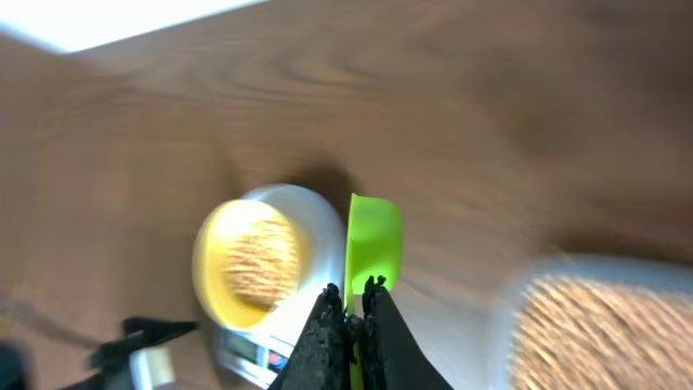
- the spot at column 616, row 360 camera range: 20 centimeters.
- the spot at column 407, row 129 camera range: 35 centimeters.
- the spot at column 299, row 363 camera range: 6 centimeters.
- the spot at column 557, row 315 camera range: 22 centimeters.
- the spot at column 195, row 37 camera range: 56 centimeters.
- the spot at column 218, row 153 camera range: 49 centimeters.
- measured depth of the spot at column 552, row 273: 21 centimeters.
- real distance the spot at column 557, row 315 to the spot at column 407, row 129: 20 centimeters.
